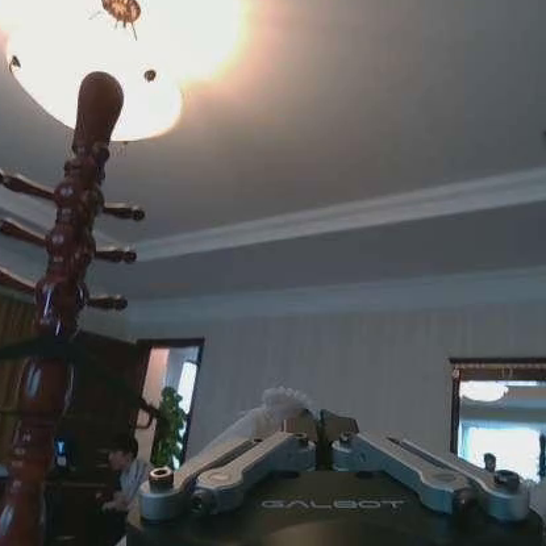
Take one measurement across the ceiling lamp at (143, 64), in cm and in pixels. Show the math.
Actual span ~ 81.6 cm
Opposite edges: (8, 64), (225, 64)
Apparent span = 225 - 8 = 217 px
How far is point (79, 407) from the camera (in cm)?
460.2
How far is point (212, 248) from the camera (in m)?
3.678
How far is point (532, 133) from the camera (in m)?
2.273
